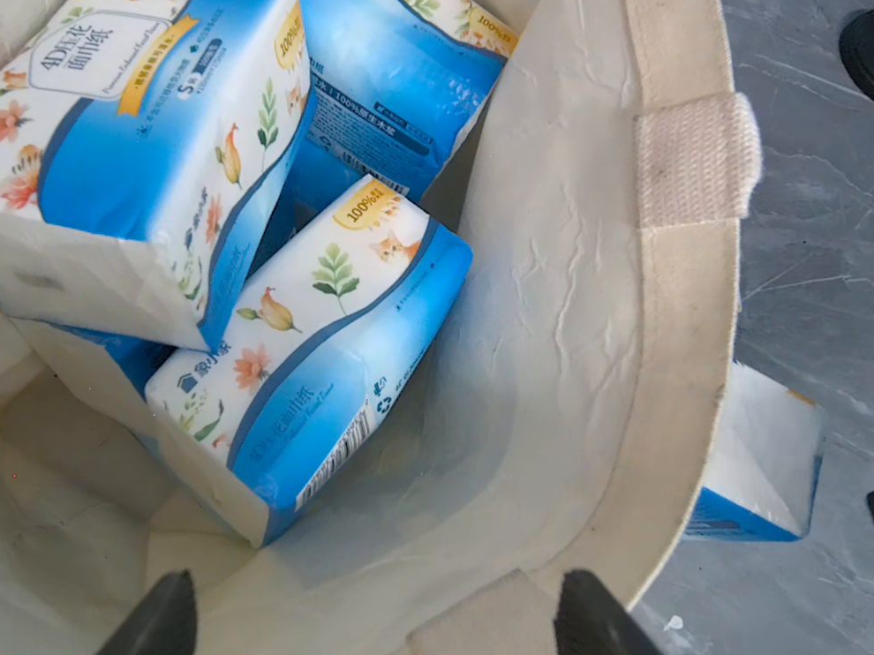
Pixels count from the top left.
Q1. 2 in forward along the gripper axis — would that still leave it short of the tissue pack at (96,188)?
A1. yes

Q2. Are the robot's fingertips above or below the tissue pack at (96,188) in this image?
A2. below

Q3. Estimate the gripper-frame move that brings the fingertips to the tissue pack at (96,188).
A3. 0.086 m to the left / 0.028 m up / 0.106 m forward

